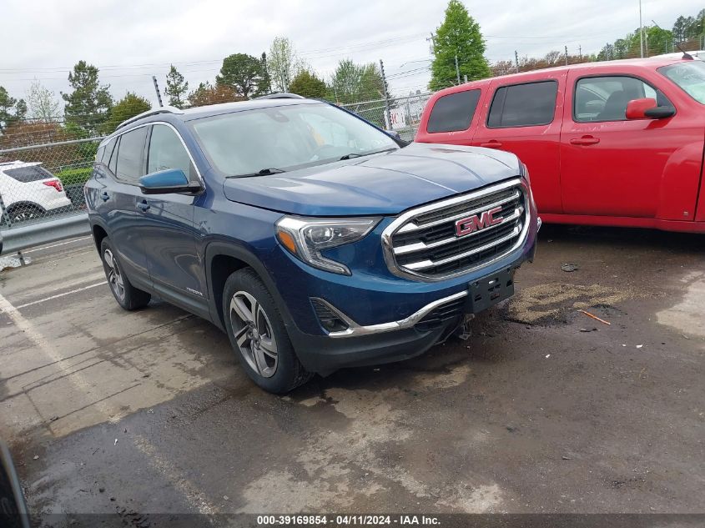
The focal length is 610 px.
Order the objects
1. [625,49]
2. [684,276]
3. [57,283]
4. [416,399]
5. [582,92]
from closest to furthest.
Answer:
[416,399] → [684,276] → [582,92] → [57,283] → [625,49]

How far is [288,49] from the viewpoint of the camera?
54062 millimetres

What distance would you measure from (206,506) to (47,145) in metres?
10.9

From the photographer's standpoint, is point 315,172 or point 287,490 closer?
point 287,490

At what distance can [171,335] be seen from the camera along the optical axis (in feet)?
17.8

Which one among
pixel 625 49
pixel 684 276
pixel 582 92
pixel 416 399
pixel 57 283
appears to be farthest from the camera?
pixel 625 49

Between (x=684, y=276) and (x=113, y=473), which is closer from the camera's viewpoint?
(x=113, y=473)

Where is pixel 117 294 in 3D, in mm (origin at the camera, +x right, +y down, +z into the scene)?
(-2517, 321, 6500)

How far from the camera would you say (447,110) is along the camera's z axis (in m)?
7.16

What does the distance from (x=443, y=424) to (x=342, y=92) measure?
20.1 meters

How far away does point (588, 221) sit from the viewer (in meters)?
5.95

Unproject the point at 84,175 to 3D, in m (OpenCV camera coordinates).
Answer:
(-5.80, -1.92, 13.16)

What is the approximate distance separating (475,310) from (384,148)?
1.68 meters

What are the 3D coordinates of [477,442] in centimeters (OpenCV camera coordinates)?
(63, 90, 307)

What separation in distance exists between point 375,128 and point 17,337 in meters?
4.17

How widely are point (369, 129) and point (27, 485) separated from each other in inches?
134

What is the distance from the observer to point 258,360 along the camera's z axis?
12.8ft

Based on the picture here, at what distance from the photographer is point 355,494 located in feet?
9.25

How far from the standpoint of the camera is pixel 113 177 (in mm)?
5629

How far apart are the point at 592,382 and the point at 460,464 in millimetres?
1089

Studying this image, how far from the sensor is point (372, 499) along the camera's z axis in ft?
9.06

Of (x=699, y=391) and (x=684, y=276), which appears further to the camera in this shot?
(x=684, y=276)

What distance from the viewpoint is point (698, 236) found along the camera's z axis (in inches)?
234
